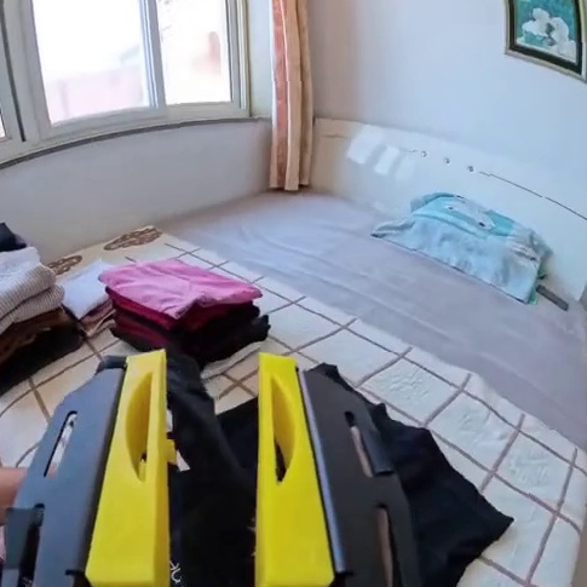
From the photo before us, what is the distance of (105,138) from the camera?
56.21 inches

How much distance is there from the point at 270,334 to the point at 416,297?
61.2 cm

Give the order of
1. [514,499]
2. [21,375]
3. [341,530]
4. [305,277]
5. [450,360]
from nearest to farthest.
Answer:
[341,530]
[514,499]
[21,375]
[450,360]
[305,277]

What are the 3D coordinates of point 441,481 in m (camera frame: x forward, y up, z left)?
(0.561, -0.331, -0.303)

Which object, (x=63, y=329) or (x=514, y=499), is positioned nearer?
(x=514, y=499)

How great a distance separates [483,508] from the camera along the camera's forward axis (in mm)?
512

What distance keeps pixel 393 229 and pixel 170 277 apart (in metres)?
1.344

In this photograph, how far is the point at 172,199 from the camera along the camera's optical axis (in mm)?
1803

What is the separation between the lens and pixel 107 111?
1531 millimetres

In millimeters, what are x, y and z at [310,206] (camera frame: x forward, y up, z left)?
(2106, 531, -111)

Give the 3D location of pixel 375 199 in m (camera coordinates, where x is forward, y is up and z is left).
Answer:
(2.256, 0.630, -0.543)

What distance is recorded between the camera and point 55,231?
1324mm

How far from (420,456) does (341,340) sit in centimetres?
42.2

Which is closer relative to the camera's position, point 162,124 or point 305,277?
point 305,277

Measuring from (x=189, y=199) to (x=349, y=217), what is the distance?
0.896 metres

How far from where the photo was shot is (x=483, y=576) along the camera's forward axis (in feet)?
1.321

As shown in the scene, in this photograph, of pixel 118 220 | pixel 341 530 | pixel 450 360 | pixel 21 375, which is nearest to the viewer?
pixel 341 530

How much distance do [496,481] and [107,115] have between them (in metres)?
2.083

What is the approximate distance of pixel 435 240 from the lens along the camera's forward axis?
5.487ft

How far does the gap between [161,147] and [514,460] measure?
1920 millimetres

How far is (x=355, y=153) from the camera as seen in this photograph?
2.274 metres

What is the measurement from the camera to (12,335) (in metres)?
0.645

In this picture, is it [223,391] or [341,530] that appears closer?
[341,530]
